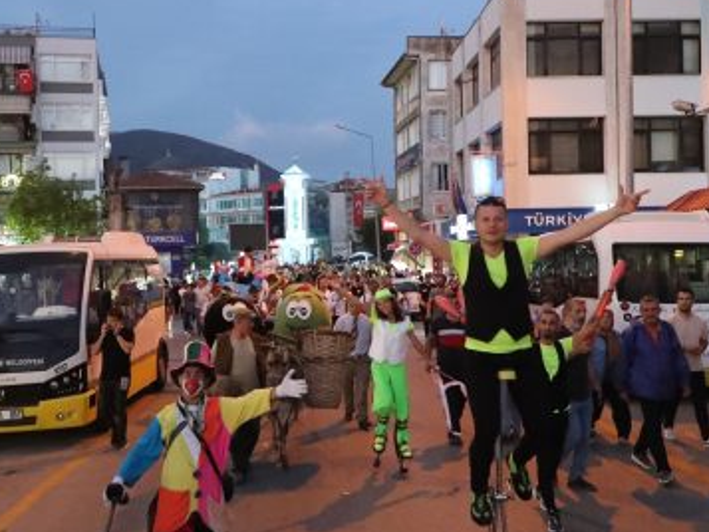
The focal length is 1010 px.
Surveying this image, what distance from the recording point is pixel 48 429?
13.4m

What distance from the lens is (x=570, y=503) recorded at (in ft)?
28.6

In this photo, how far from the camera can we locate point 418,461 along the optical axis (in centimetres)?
1071

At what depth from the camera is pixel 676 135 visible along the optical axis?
37.7 meters

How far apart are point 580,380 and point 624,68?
616 inches

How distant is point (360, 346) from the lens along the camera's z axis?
12109mm

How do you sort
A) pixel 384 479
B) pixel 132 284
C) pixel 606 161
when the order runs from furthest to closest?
pixel 606 161
pixel 132 284
pixel 384 479

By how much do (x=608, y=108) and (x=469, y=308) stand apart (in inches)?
1312

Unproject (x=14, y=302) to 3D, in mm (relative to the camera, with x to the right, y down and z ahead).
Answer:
(-4516, 489, 13330)

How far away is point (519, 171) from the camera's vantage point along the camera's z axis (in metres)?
37.7

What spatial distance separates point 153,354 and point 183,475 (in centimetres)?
1274

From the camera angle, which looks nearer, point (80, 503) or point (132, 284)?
point (80, 503)

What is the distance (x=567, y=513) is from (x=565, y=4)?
1252 inches

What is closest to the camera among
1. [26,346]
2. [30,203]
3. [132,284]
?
[26,346]

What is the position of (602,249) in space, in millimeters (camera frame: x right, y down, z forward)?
(4134, -281, 16870)

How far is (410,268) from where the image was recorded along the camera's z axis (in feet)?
192

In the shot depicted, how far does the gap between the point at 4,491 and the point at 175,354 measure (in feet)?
54.3

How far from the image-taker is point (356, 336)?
40.7ft

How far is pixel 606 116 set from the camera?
37.5 metres

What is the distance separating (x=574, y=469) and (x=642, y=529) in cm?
153

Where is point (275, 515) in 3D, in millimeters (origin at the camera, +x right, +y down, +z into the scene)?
(-670, 2099, 8474)

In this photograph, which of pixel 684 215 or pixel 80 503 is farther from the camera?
pixel 684 215
